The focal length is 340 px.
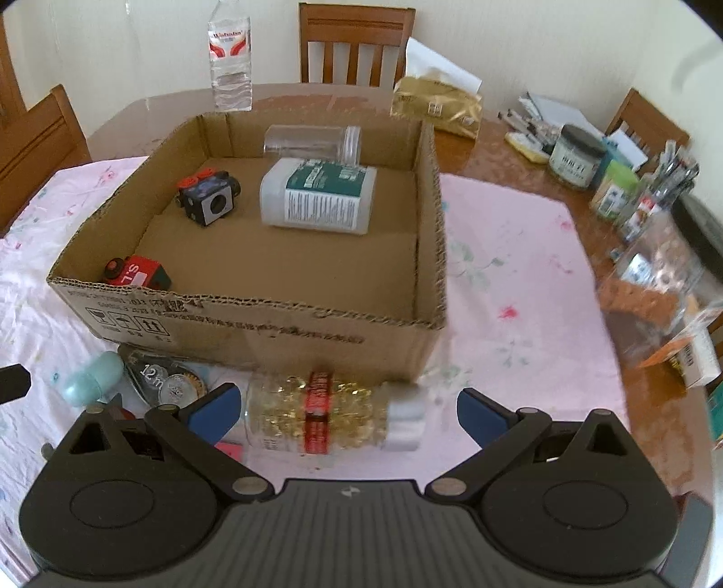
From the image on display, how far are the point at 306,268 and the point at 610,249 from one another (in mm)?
353

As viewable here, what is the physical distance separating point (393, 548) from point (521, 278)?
277 millimetres

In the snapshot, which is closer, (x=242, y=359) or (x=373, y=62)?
(x=242, y=359)

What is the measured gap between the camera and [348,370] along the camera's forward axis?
18.4 centimetres

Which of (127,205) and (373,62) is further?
(373,62)

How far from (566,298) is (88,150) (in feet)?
2.379

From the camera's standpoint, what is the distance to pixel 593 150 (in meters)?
0.318

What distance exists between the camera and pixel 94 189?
0.322 metres

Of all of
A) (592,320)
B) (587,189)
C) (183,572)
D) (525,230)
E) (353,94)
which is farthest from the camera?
(353,94)

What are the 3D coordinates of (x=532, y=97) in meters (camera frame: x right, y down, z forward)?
(0.655, -0.780, 0.913)

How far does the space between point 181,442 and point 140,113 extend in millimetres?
689

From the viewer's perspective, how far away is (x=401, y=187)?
1.024 feet

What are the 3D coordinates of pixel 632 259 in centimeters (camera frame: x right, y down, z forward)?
(26.5, -4.9, 23.3)

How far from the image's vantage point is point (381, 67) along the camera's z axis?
3.055 feet

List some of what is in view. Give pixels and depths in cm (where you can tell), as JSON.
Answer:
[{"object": "light-blue case", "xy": [93, 373], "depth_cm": 15.9}, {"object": "red toy", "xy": [138, 276], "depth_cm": 20.2}, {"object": "black cube toy", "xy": [208, 199], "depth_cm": 24.4}, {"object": "cardboard box", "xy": [253, 333], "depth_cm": 16.3}, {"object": "white bottle", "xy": [319, 195], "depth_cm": 22.7}, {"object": "clear jar", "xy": [312, 143]}]

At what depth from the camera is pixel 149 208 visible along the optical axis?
10.11 inches

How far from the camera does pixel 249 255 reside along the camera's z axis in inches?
9.63

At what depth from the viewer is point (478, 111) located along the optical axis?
0.380m
